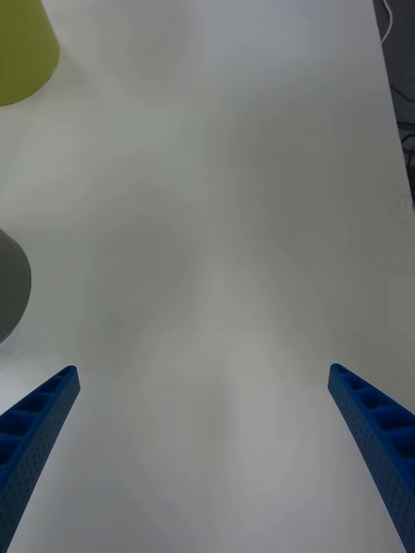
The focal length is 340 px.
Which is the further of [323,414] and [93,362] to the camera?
[93,362]

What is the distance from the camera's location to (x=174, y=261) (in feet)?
1.236

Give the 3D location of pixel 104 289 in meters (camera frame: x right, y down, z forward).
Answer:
(-0.112, 0.013, 0.375)

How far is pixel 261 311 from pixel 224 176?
16.6cm

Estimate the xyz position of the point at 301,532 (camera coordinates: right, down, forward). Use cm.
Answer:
(8.3, 22.3, 29.5)

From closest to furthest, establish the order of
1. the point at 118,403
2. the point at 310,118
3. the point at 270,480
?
the point at 270,480 < the point at 118,403 < the point at 310,118

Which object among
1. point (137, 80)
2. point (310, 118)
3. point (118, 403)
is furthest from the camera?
point (137, 80)

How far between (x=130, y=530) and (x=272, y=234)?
322 mm

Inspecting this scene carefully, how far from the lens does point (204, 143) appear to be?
0.416 metres

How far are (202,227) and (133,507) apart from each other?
28.8cm

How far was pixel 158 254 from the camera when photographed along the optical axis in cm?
38.1

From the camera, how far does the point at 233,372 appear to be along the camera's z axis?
1.109 ft

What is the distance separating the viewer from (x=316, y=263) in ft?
1.190

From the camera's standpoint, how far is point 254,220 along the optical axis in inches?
15.05

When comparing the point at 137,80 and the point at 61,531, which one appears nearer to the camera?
the point at 61,531

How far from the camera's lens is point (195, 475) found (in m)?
0.315

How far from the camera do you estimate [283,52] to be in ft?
1.465

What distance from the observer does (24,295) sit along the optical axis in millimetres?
373

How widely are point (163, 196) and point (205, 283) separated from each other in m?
0.119

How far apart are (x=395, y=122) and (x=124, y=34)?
0.386 m

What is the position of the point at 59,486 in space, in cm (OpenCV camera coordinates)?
(-14.2, 20.2, 32.5)

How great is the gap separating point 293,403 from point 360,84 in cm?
39.4

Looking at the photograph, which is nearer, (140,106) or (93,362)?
(93,362)
